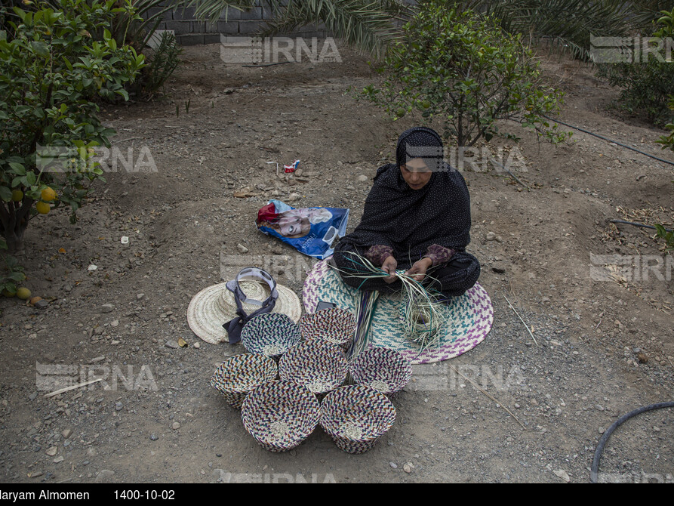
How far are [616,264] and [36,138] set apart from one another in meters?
3.45

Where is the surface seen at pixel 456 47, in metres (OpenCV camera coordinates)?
(0.90, -1.55, 3.84)

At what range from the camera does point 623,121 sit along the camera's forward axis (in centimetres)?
584

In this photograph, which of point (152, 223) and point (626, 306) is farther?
point (152, 223)

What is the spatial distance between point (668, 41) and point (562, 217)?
52.7 inches

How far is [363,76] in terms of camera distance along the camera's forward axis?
6.03 metres

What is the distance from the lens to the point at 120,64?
313cm

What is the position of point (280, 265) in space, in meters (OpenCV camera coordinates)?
(-0.35, 0.08, 3.15)

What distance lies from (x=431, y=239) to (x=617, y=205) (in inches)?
82.4

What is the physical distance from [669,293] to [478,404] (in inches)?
67.5

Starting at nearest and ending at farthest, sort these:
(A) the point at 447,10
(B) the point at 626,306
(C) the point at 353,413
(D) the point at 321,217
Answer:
(C) the point at 353,413
(B) the point at 626,306
(D) the point at 321,217
(A) the point at 447,10

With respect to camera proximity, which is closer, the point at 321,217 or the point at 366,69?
the point at 321,217

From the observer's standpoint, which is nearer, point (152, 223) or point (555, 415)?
point (555, 415)

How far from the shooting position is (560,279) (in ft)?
10.1

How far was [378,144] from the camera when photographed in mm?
4596

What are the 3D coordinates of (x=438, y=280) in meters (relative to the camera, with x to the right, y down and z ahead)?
(0.55, 0.15, 2.74)

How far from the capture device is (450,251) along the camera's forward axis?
2783 millimetres

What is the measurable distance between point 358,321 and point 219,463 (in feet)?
3.33

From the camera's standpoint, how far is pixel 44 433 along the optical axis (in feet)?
6.58

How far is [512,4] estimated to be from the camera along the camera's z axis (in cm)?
548

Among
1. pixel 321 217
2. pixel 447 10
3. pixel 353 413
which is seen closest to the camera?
pixel 353 413

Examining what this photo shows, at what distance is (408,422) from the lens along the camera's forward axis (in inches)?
85.6

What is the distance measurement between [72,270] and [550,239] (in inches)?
118
